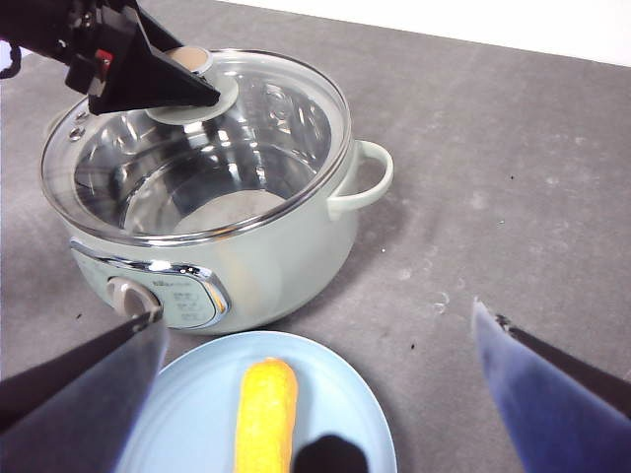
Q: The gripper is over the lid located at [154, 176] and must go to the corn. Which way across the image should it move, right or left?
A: right
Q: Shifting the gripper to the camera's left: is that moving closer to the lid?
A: yes
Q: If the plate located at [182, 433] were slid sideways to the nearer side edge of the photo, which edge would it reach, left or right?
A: left
